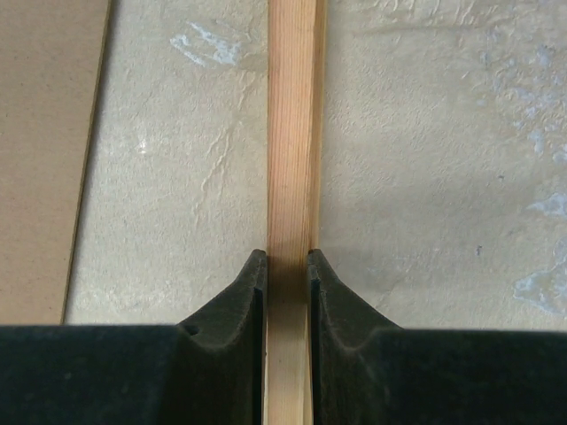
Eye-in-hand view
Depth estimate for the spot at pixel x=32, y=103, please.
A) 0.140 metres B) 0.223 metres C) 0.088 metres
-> A) 0.140 metres
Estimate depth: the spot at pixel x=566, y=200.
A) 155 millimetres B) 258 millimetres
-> A) 155 millimetres
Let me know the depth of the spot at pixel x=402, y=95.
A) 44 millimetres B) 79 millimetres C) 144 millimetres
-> C) 144 millimetres
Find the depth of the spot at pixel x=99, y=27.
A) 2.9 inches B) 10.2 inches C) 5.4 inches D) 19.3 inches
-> C) 5.4 inches
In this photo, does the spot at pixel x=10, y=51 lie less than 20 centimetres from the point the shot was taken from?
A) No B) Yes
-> B) Yes
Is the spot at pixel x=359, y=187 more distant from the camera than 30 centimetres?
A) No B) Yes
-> A) No
